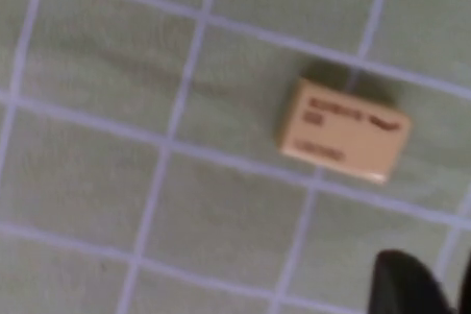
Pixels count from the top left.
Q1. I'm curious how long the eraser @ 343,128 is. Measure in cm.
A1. 3.6 centimeters or so.

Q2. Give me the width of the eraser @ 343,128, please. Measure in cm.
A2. That'd be about 2.3 centimeters.

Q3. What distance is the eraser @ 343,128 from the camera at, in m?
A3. It's 0.187 meters away.

